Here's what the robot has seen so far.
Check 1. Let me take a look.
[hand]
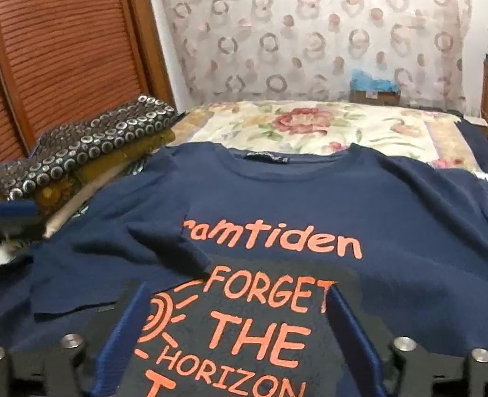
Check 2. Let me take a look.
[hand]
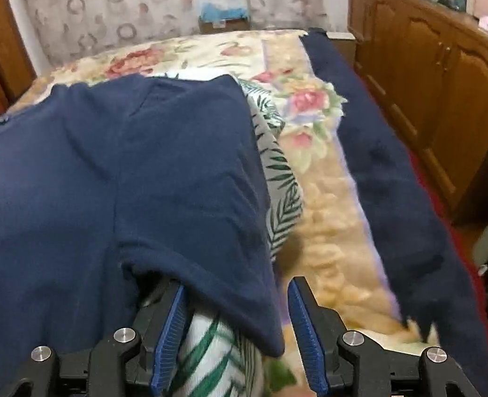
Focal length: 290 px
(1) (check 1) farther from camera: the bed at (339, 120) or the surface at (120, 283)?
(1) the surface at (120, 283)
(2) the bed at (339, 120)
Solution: 2
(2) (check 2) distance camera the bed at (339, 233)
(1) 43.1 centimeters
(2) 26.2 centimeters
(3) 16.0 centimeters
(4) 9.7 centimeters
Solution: 1
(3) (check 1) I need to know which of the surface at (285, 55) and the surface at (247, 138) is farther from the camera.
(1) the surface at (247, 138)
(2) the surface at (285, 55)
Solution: 2
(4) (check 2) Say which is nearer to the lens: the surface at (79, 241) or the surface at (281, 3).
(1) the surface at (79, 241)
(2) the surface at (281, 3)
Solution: 1
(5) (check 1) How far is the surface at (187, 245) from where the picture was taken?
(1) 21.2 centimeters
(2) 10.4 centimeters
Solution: 1
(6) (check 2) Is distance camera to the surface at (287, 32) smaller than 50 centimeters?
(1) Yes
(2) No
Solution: 2
